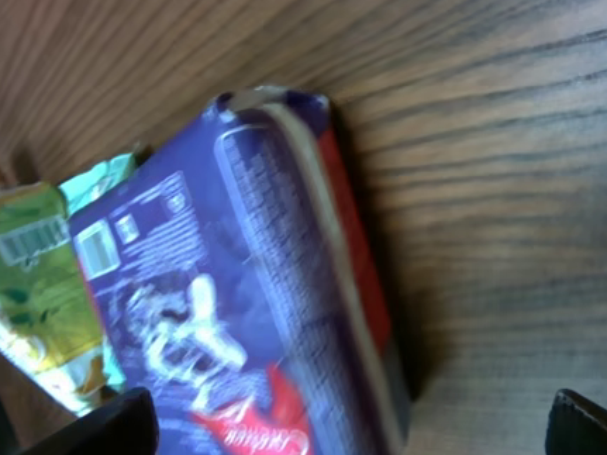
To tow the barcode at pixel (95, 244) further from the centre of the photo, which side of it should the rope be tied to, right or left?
left
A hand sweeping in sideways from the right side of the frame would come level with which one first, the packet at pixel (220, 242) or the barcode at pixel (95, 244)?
the packet
